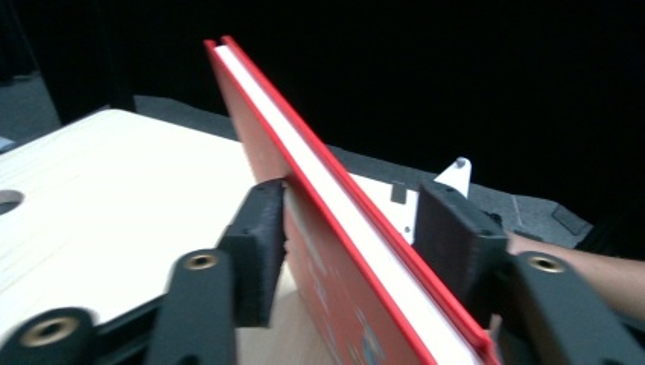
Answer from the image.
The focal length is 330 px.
Distance between the surface at (393, 122) and the surface at (96, 101) please
Options: 3 feet | 4 feet
4 feet
Find the distance between the surface at (393, 122) and the camera.
Options: 2 feet | 4 feet
4 feet
Is the surface at (396, 192) in excess of 1 foot from the lens?
Options: No | Yes
Yes
